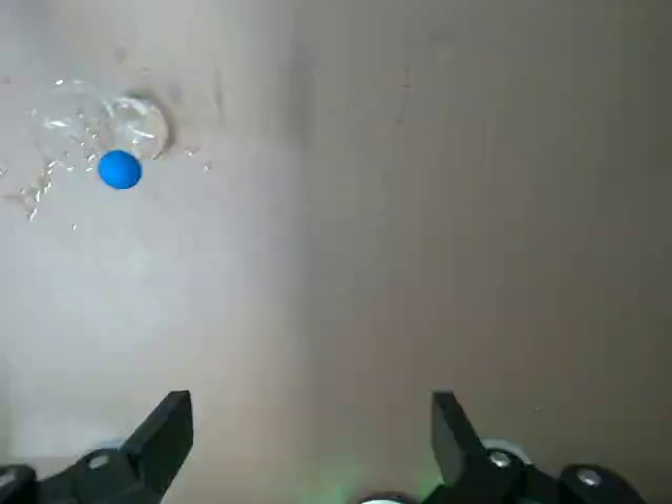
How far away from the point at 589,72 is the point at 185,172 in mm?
522

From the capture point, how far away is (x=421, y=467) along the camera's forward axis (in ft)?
2.061

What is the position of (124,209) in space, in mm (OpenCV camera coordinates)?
(-295, -61, 561)

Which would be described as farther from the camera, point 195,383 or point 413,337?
point 195,383

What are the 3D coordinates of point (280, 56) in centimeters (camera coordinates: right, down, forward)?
(-7.0, -24.5, 50.2)

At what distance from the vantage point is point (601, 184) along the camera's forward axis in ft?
1.687

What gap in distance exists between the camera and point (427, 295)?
56.3 centimetres

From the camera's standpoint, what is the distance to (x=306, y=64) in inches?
19.78

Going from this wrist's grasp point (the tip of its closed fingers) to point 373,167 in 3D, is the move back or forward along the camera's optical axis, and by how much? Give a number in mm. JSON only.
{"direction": "forward", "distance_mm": 371}

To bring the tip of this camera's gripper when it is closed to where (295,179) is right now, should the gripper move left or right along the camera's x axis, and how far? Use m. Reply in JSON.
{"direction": "left", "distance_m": 0.047}

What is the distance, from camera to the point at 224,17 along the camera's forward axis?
49.5 centimetres

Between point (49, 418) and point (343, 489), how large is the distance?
1.596ft

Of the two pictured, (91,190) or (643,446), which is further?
(643,446)

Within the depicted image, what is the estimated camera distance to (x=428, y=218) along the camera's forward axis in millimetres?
538

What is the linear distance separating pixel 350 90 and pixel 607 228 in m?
0.378

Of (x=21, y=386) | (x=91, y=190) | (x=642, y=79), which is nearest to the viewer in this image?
(x=642, y=79)

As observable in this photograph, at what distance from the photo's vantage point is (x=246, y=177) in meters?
0.540

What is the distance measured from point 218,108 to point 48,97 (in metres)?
0.229

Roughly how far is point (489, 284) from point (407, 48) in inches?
12.65

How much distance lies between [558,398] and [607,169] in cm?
32.7

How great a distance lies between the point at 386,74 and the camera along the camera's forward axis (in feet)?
1.639

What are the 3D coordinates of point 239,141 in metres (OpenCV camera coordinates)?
(-0.127, -0.147, 0.529)

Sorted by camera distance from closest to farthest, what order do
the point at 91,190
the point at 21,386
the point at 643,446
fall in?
the point at 91,190 < the point at 643,446 < the point at 21,386

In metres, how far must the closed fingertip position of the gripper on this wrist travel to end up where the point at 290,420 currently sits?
0.513

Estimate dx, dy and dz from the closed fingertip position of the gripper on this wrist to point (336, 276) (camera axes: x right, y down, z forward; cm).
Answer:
(0.7, -2.3, 40.9)

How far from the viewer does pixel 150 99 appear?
523 millimetres
